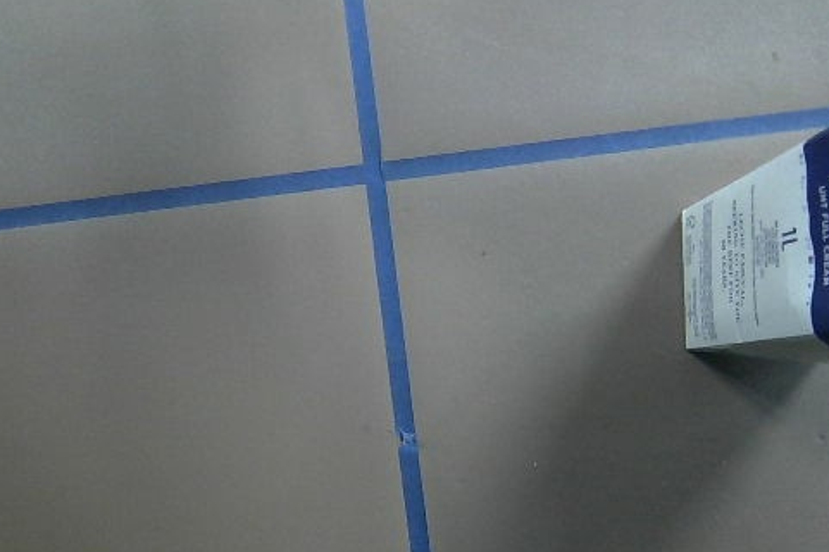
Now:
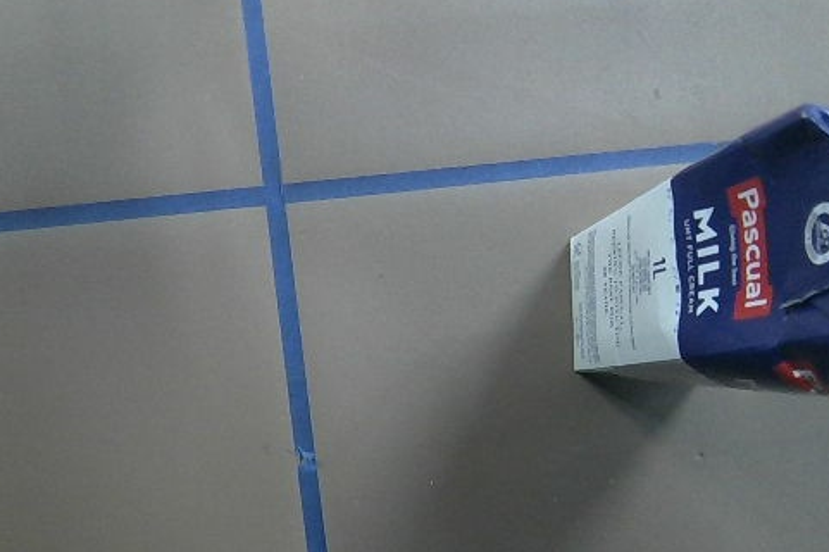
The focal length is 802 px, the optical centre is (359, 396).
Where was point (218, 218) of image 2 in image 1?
[318, 197]
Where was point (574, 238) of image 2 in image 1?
[687, 211]
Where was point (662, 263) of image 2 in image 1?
[793, 233]
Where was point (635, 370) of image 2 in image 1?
[757, 347]
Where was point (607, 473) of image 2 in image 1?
[720, 456]
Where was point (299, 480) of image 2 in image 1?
[399, 461]
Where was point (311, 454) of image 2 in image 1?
[411, 435]
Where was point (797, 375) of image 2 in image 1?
out of view
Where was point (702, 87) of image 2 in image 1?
[825, 48]
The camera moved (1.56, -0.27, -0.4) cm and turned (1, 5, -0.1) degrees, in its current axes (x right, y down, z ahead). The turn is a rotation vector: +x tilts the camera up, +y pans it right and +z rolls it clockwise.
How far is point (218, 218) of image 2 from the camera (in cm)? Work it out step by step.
Same point in image 1: (318, 197)
Lens distortion: small
Without the rotation = (318, 197) rotated by (-1, -5, 0.1) degrees = (248, 210)
Disparity in x = 248 − 218 = 30 px
Pixels from centre = 248 − 359 = -111 px
Depth = (focal length × move right − pixels from centre × move ahead) / disparity = (802 × 1.56 − (-111) × (-0.4)) / 30 = (1251.12 − 44.4) / 30 = 1206.72 / 30 = 40.2 cm
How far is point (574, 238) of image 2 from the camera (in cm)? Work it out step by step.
Same point in image 1: (687, 211)
Lens distortion: small
Without the rotation = (687, 211) rotated by (-1, -5, 0.1) degrees = (607, 232)
Disparity in x = 607 − 574 = 33 px
Pixels from centre = 607 − 359 = 248 px
Depth = (focal length × move right − pixels from centre × move ahead) / disparity = (802 × 1.56 − 248 × (-0.4)) / 33 = (1251.12 − (-99.2)) / 33 = 1350.32 / 33 = 40.9 cm
